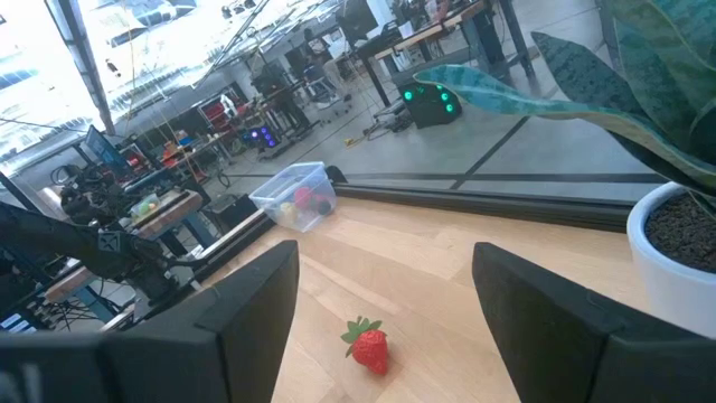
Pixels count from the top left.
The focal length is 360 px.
Question: Is it the case that point (256, 52) is closer to the camera than point (322, 209)?
Answer: No.

Question: How much distance separates the camera from point (361, 133)? Round it. Spell it out.
Answer: Four hundred four centimetres.

Question: Between point (395, 121) and point (589, 130), what's closest to the camera?
Answer: Point (589, 130).

Question: Could you estimate how far point (219, 292) is from the camera? Round it. Spell it out.
Answer: Seven centimetres.

Question: How far is point (361, 133) located from point (256, 52)? Round it. Spell it out.
Answer: One hundred forty-seven centimetres.

Question: Report the depth value at point (96, 241). Round it. Spell it out.
Answer: Sixty centimetres.

Question: What is the direct line distance between point (589, 130) and point (219, 292)? Round it. Spell it out.
Answer: Two hundred fifty centimetres.

